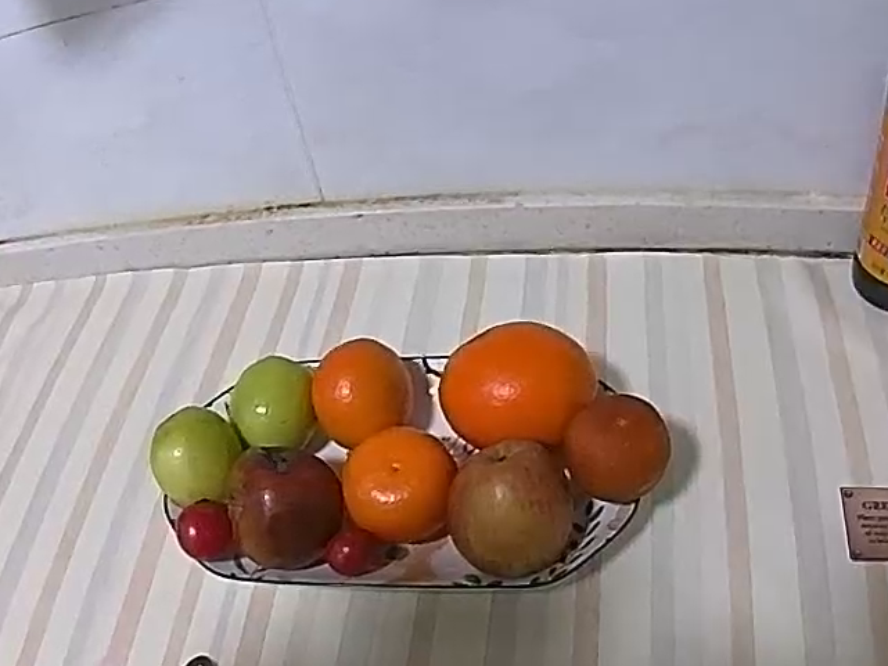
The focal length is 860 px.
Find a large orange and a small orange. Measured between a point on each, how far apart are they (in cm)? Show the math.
Large orange: at (520, 377), depth ≈ 44.3 cm
Small orange: at (396, 477), depth ≈ 44.1 cm
Gap across the image ≈ 8.2 cm
Depth gap = 44.3 − 44.1 = 0.2 cm
Distance = √(gap across the image² + depth gap²) = √(8.2² + 0.2²) = 8.2 cm
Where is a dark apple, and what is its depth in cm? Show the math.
Pixel: (290, 508)
Edges: (286, 450), (286, 568)
Span in pixels = 568 − 450 = 118 px
Actual span ≈ 6.1 cm
Depth = focal length × actual span / span in pixels = 860 × 6.1 / 118 = 44.5 cm
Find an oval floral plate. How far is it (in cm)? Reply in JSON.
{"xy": [435, 565], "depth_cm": 45.4}
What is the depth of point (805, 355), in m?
0.523
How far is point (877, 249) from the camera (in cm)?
50.7
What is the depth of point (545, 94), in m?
0.519
